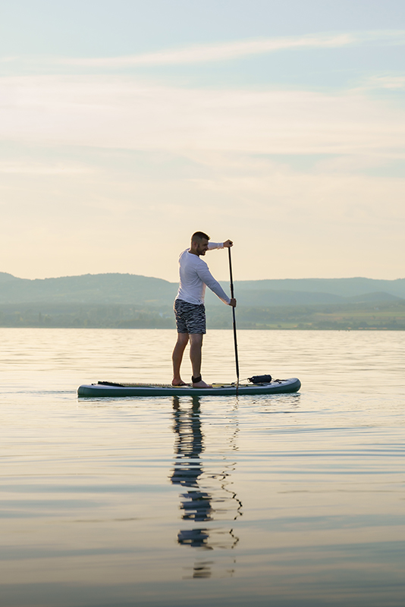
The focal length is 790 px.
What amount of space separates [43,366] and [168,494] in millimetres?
22112

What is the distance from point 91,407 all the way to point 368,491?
7.74 metres

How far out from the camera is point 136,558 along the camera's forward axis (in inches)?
189

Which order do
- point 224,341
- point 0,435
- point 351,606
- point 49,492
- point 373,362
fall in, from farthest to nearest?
point 224,341 > point 373,362 > point 0,435 > point 49,492 > point 351,606

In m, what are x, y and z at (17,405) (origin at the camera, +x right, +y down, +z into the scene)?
(-3.28, 1.81, 14.04)

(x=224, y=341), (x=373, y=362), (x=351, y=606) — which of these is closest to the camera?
(x=351, y=606)

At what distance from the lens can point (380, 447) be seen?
30.6 feet

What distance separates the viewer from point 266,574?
4.50 meters

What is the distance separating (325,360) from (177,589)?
1263 inches

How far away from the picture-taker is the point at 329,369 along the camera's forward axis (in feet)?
90.3

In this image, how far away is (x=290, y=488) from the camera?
22.6ft

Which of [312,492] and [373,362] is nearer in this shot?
[312,492]

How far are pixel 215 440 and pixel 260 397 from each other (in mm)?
5935

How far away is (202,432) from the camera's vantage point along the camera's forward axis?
1050cm

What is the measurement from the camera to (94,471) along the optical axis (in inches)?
302

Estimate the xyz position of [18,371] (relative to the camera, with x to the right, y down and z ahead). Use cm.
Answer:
(-571, 211, 2464)

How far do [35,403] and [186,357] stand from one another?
2439 cm

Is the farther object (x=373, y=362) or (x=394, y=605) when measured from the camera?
(x=373, y=362)

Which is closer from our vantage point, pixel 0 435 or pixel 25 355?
pixel 0 435

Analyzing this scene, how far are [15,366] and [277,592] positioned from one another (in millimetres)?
24504

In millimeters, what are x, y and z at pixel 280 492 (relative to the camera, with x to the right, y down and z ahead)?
(663, 1598, 6699)

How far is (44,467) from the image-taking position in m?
7.90

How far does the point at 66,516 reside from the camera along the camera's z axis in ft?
19.2
